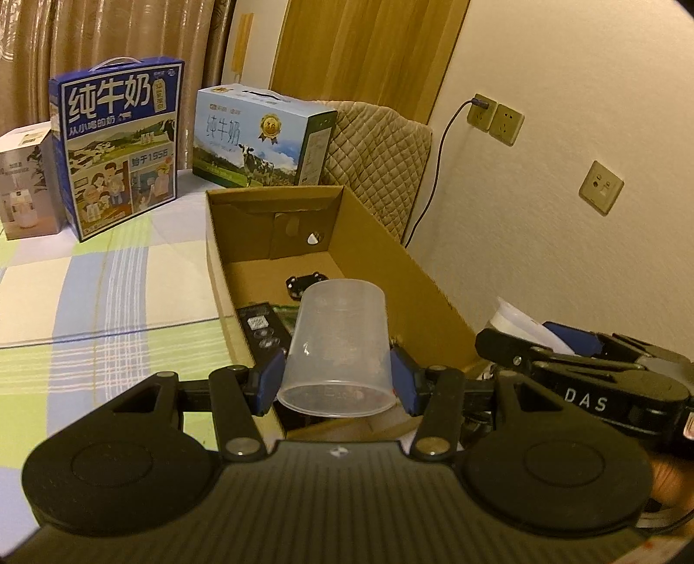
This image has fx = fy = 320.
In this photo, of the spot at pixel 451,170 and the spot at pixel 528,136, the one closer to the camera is the spot at pixel 528,136.
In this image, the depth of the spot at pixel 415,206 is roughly 99.8 cm.
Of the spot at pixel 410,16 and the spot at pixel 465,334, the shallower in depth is the spot at pixel 465,334.
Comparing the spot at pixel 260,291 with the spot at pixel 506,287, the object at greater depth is the spot at pixel 506,287.
